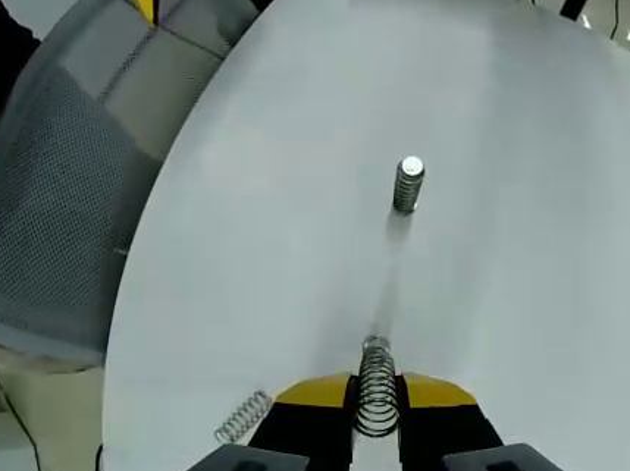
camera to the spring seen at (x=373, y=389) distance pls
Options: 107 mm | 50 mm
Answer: 107 mm
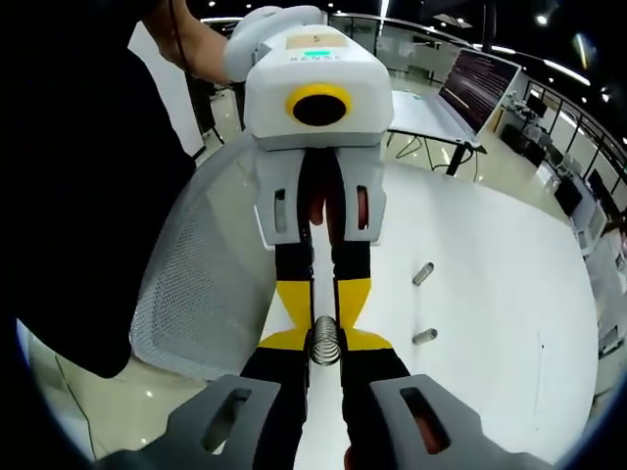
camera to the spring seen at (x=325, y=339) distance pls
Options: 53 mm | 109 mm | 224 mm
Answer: 109 mm
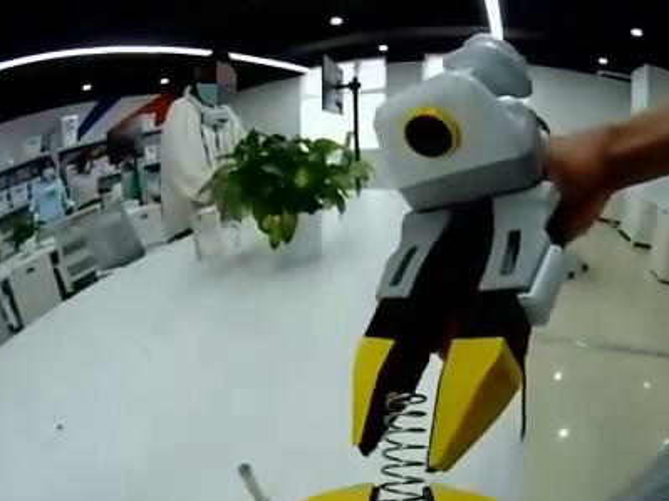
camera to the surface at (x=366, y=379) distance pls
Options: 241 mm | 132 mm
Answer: 132 mm
